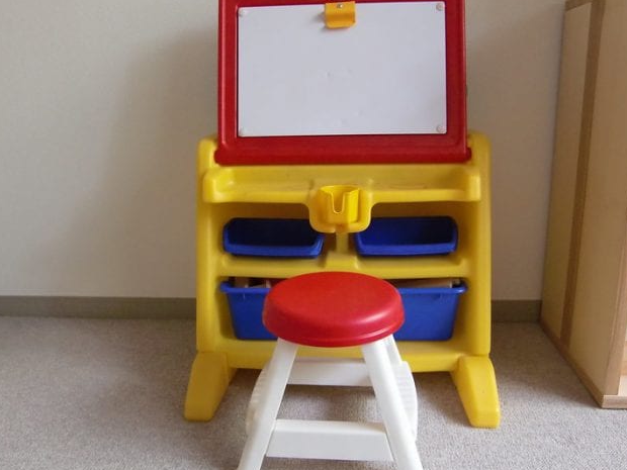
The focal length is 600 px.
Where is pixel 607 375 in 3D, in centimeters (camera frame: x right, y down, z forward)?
(48, 23, 97)

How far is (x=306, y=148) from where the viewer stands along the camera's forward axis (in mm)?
1041

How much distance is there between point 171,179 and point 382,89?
1.68 feet

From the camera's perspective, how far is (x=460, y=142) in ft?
3.34

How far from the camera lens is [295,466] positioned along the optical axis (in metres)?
0.87

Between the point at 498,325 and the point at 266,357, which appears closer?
the point at 266,357

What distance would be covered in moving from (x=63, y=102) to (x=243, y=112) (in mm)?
458

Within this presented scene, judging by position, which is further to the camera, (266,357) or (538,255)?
(538,255)

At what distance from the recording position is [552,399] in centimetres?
102

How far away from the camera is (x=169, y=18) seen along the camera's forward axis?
120 centimetres

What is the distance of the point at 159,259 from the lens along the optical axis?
4.41 feet

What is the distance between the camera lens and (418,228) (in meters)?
1.08

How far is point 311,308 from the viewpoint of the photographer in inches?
30.3

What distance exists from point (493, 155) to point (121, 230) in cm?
82

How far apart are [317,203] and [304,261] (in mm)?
151

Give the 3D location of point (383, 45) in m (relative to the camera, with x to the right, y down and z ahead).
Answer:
(0.12, -0.33, 1.03)

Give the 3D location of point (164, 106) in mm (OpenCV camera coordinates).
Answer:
(-312, -269, 1248)

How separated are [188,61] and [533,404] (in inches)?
36.2

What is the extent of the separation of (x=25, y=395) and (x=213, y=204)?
484mm

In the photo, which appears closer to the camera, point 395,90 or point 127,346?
point 395,90

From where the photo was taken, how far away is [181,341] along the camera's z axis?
1266 mm
